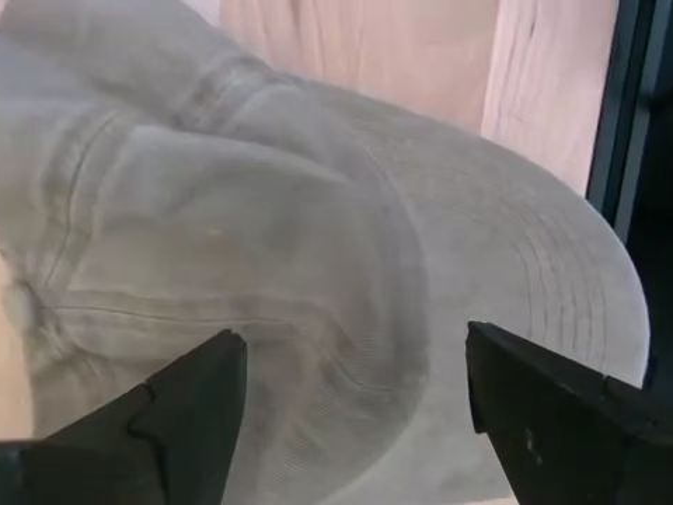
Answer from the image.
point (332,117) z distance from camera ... 151mm
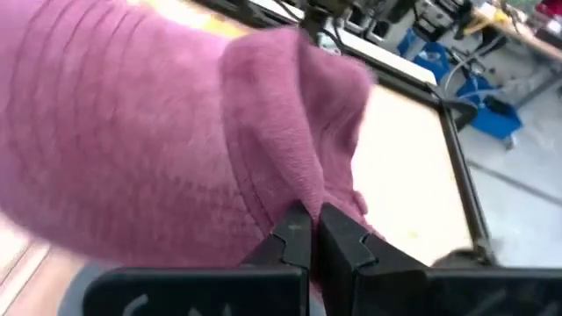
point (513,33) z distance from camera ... 1828mm
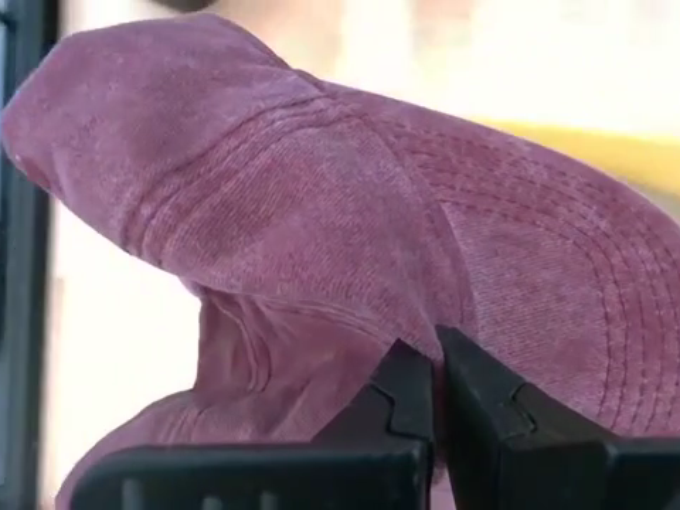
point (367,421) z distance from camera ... 62mm
